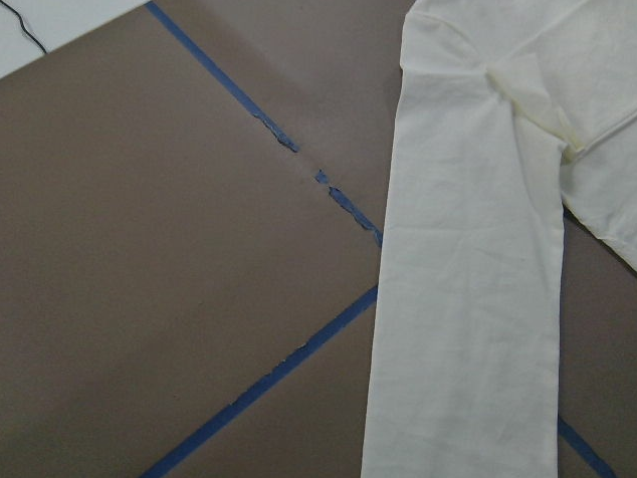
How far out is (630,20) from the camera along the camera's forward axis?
1.574ft

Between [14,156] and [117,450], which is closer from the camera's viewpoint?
[117,450]

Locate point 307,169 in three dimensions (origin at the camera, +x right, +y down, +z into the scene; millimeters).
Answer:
(-9, -61, 409)

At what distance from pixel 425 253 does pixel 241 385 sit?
174 millimetres

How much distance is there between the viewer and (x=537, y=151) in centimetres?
41.1

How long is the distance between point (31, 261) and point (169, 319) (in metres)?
0.127

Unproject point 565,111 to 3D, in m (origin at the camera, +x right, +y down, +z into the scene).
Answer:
(0.227, -0.117, 0.430)

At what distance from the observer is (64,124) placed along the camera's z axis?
43.2 cm

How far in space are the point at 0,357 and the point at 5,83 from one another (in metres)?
0.272

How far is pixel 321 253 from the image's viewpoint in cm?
37.6

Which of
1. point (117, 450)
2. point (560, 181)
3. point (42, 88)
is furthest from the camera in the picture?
point (42, 88)

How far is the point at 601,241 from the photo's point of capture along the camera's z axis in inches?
14.87

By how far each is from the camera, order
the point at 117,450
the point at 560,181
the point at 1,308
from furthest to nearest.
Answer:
the point at 560,181
the point at 1,308
the point at 117,450

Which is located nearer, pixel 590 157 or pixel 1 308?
pixel 1 308

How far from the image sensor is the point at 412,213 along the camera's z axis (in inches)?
15.36

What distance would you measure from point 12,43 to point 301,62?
42.6 cm

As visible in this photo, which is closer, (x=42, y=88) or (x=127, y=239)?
(x=127, y=239)

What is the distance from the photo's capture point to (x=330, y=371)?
1.107ft

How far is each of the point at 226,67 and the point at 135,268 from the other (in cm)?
21.8

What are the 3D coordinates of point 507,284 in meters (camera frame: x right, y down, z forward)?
(0.147, 0.035, 0.362)

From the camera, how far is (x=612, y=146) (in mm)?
413

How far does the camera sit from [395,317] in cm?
35.3

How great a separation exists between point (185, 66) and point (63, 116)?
123 mm
